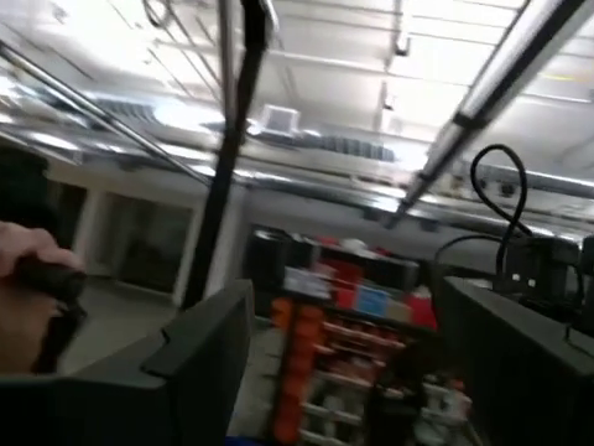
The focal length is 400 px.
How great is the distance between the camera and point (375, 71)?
3.150 metres

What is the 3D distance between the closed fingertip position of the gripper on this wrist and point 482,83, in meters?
2.022

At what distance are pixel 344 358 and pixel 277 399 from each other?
681mm

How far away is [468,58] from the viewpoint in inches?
109.01

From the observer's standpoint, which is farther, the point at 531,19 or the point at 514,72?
the point at 514,72

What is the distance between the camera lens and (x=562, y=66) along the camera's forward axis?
2.805m

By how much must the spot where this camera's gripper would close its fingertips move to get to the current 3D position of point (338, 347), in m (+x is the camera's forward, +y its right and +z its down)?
(2.252, 0.234, 0.720)

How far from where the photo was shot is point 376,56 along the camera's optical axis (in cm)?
299.0

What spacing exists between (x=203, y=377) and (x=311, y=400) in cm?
243.8

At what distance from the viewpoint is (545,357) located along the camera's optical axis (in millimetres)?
64

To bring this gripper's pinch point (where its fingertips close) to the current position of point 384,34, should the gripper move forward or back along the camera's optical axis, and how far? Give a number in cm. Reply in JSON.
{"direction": "forward", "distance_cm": 264.4}

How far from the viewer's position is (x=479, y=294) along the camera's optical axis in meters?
0.089

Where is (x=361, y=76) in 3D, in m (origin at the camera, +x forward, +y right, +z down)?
(3.257, 0.533, -1.197)

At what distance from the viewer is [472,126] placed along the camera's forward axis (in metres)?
2.174

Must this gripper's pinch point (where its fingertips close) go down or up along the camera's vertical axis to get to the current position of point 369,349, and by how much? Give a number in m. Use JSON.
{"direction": "down", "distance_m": 0.720}

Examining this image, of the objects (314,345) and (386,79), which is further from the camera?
(386,79)

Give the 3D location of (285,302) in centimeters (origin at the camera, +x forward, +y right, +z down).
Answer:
(295.4, -8.5, 59.1)

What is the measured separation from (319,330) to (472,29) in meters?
2.155

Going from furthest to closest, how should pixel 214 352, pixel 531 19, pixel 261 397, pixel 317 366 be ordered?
1. pixel 261 397
2. pixel 317 366
3. pixel 531 19
4. pixel 214 352

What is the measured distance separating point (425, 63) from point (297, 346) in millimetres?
2239

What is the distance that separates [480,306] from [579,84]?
370.0cm

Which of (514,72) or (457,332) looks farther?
(514,72)

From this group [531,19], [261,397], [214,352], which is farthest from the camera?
[261,397]

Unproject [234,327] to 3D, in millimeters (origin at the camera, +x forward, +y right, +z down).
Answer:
(86, -13, 22)

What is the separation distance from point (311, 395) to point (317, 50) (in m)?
2.466

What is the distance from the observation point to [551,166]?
13.488 feet

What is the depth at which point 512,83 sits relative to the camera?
5.317 feet
